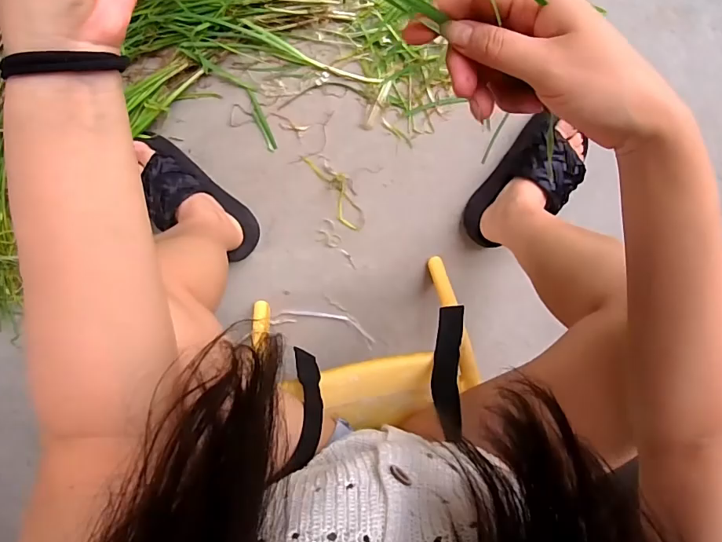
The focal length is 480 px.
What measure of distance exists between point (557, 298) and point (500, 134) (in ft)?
1.096

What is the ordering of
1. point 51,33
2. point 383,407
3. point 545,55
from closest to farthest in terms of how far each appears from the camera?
point 51,33
point 545,55
point 383,407

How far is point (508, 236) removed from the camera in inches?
23.37

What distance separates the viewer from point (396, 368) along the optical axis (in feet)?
1.818

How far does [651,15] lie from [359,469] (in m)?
0.794

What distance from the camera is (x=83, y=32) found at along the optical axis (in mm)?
148

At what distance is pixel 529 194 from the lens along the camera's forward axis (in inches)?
24.20

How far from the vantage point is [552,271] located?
0.467 m

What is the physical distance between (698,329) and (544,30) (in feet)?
0.548

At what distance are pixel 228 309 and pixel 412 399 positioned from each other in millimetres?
381

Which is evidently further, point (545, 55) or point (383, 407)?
point (383, 407)

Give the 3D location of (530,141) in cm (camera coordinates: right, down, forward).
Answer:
(24.7, -18.3, 64.3)

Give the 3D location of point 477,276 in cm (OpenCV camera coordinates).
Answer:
(19.5, 1.0, 78.8)

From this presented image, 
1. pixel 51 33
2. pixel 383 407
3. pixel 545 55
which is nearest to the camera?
pixel 51 33

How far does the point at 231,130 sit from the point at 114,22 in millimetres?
534

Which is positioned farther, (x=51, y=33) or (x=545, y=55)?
(x=545, y=55)

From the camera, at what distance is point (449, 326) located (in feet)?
1.870

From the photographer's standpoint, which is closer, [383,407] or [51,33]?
[51,33]

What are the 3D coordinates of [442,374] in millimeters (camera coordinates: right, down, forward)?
(86, 106, 488)

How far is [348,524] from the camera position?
225 millimetres

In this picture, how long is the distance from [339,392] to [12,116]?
1.525 ft

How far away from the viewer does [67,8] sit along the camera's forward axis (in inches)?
5.27

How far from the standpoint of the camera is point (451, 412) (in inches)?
18.14
